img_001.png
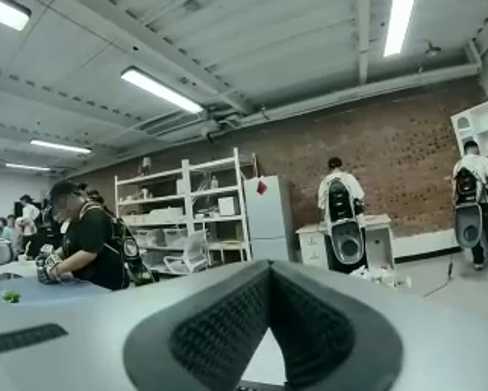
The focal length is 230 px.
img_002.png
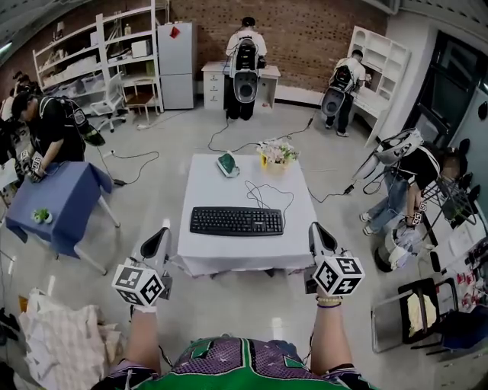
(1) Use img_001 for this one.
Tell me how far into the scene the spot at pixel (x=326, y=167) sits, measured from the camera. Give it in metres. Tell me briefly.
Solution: Looks like 3.42 m.
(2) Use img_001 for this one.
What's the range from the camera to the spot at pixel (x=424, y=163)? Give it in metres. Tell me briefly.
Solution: The spot at pixel (x=424, y=163) sits about 2.73 m away.
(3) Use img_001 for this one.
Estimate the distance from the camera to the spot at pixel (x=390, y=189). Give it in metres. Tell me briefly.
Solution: It's about 2.99 m away.
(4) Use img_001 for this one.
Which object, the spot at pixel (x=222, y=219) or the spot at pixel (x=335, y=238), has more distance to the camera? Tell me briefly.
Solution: The spot at pixel (x=222, y=219).
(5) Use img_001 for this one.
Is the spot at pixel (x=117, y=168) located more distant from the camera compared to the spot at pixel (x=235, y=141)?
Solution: yes
